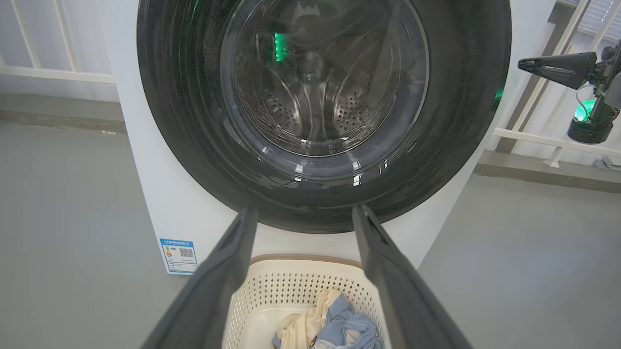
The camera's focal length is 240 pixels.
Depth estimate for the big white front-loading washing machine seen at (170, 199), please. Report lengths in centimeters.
~42.5 centimeters
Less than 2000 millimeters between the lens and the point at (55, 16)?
Yes
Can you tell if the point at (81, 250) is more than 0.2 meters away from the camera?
Yes
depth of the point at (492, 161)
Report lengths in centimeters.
~126.9 centimeters
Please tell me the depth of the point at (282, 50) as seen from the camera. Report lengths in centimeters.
~35.0 centimeters
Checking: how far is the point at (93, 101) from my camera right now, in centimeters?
~117.4 centimeters
